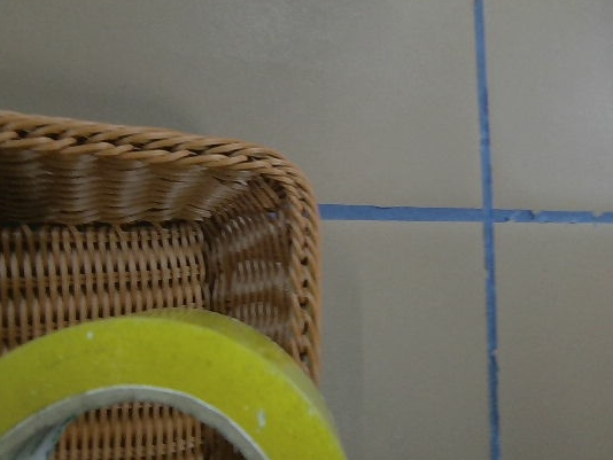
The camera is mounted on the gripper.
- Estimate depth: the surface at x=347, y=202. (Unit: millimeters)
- 351 mm.
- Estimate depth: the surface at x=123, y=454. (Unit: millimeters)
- 268 mm.
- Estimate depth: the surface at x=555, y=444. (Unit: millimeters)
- 437 mm.
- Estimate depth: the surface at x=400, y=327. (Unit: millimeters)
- 368 mm.
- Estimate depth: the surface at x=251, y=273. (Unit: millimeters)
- 278 mm.
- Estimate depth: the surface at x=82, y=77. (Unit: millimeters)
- 275 mm.
